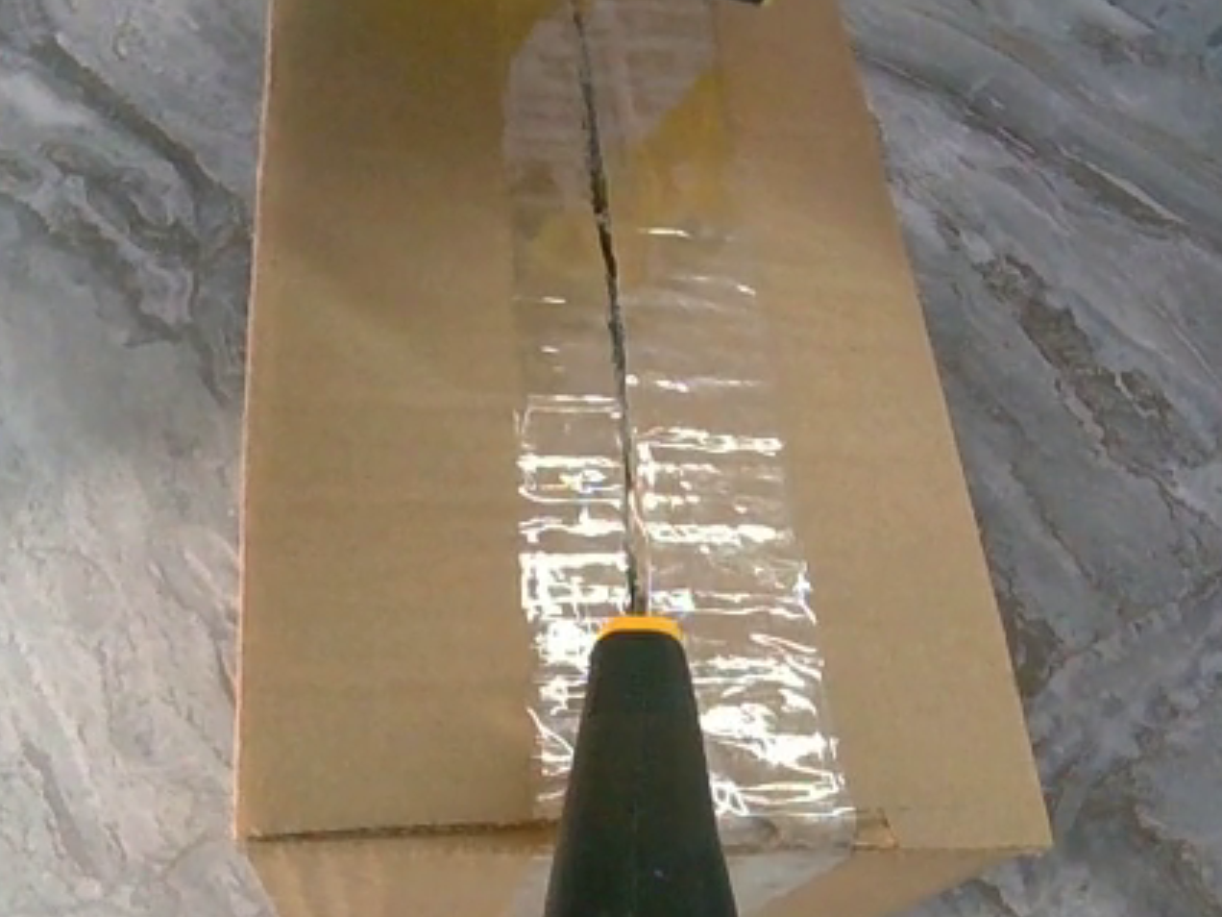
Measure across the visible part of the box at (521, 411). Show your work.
Physical span ~ 13.3 cm
Edges: (246, 437), (935, 373)
Apparent span = sqrt((935 - 246)**2 + (437 - 373)**2) = 692 px
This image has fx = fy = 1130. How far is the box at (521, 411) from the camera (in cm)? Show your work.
Distance from the camera = focal length * physical span / apparent span = 1130 * 13.3 / 692 = 21.7 cm
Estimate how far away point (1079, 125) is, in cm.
51.8
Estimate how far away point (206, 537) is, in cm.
36.2
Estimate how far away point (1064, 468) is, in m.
0.439
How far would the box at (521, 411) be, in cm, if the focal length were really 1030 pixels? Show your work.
Distance from the camera = focal length * physical span / apparent span = 1030 * 13.3 / 692 = 19.8 cm
